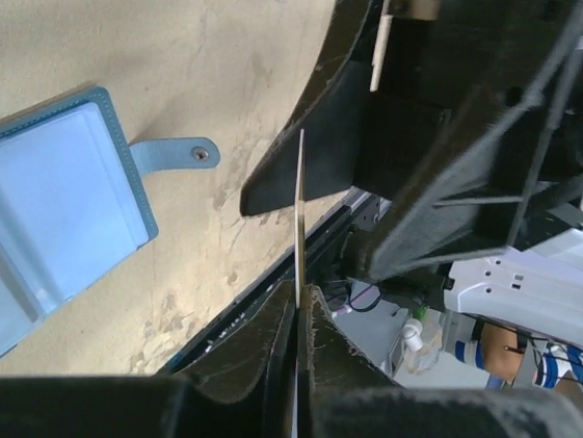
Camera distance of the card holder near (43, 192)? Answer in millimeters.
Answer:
Roughly 231 millimetres.
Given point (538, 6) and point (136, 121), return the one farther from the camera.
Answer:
Point (136, 121).
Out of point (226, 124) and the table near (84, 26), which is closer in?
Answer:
The table near (84, 26).
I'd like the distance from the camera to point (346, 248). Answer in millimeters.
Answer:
Roughly 543 millimetres.
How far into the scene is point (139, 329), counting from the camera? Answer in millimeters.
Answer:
Roughly 325 millimetres.
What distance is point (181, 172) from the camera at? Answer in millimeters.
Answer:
Roughly 317 millimetres.
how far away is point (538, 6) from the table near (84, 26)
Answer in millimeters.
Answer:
Roughly 210 millimetres.
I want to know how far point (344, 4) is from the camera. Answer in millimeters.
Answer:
Roughly 204 millimetres.
